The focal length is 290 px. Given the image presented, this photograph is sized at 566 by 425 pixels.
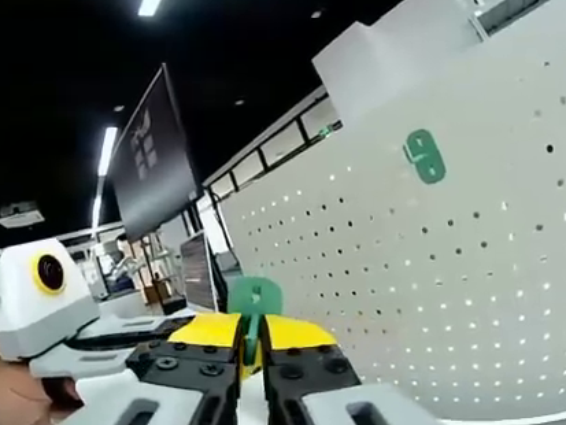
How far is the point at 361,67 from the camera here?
256.5 cm

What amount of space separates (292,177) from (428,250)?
0.174m

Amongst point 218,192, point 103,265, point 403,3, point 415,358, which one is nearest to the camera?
point 415,358

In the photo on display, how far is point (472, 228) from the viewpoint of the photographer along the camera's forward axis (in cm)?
20.2

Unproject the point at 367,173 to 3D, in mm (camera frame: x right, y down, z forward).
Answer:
(81, -35, 265)

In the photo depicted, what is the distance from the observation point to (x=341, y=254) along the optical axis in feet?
1.028

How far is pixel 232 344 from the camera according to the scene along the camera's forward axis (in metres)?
0.085

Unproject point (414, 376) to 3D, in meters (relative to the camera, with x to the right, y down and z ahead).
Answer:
(0.154, 0.189, 0.270)

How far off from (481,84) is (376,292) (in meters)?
0.222

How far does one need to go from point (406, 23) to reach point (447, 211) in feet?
9.257

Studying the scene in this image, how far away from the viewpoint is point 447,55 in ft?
6.557

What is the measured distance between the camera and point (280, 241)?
386mm

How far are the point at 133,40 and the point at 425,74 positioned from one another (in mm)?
2611

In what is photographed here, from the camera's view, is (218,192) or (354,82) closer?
(354,82)

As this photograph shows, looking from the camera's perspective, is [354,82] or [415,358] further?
[354,82]

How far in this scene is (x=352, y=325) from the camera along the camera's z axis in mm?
324

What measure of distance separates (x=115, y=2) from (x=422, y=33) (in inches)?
103.15

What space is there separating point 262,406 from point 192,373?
491mm

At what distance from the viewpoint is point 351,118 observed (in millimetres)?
2800

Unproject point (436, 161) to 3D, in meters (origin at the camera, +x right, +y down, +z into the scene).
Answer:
(0.127, -0.038, 0.212)

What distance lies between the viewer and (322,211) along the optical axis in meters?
0.319

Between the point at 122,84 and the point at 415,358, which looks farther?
the point at 122,84

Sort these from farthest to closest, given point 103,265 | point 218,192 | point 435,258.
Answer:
point 218,192 → point 103,265 → point 435,258
